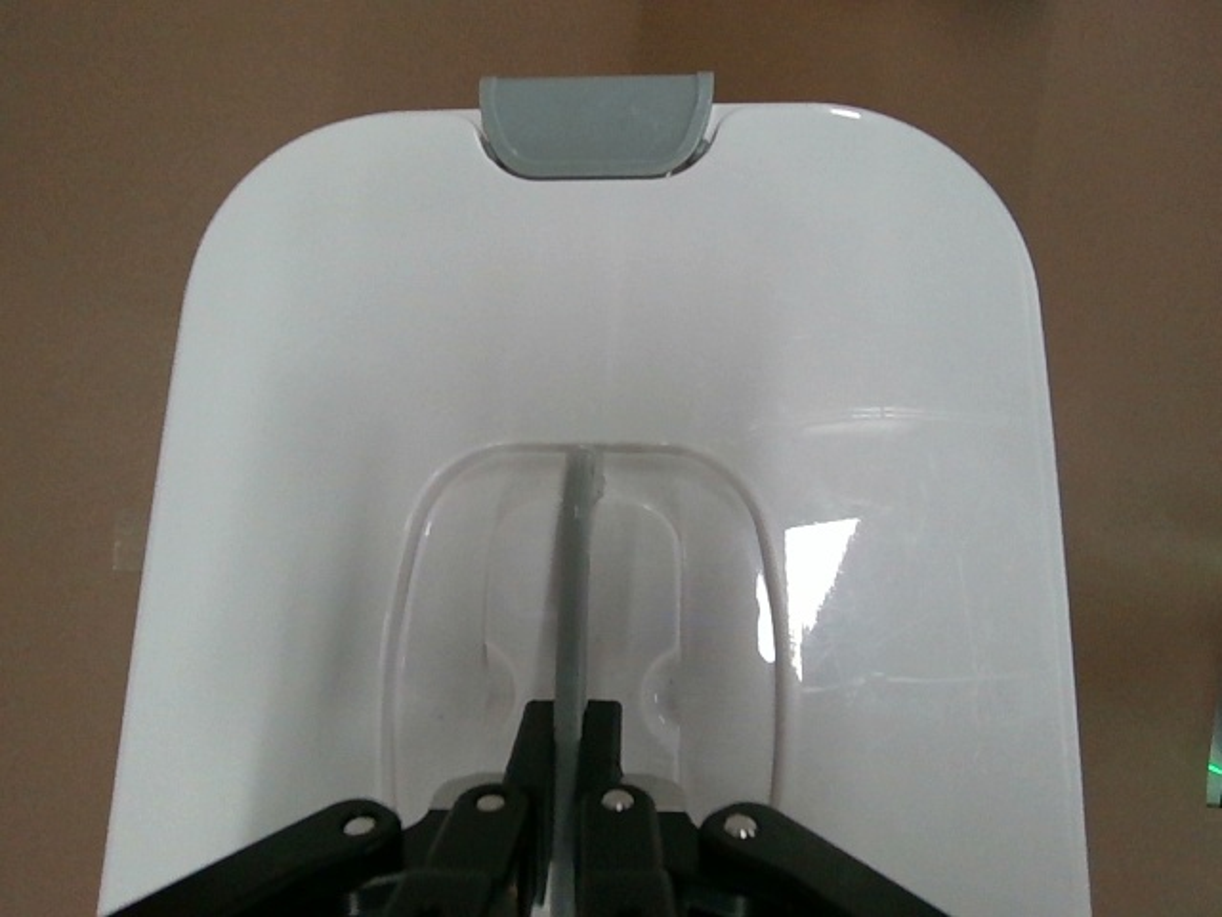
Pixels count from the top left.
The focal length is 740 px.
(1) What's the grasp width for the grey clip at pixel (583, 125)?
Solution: 25 millimetres.
